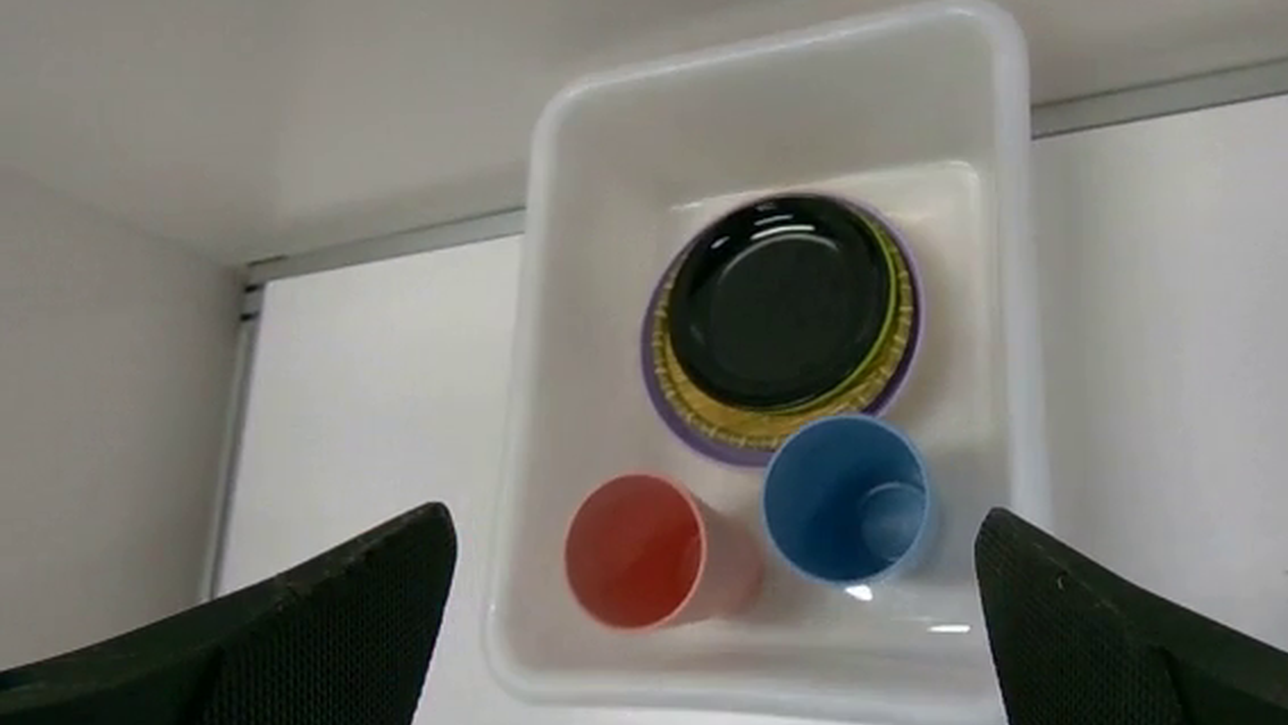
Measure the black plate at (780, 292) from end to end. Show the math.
True span ≈ 15.0 cm
Edge pixels: (668, 302), (889, 302)
Span in pixels = 889 - 668 = 221 px
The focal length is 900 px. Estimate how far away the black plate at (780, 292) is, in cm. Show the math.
Depth = focal length × true span / span in pixels = 900 × 15.0 / 221 = 61.1 cm
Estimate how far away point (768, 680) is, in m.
0.44
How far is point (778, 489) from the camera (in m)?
0.47
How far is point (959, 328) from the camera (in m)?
0.58
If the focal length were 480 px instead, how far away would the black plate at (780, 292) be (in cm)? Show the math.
Depth = focal length × true span / span in pixels = 480 × 15.0 / 221 = 32.6 cm
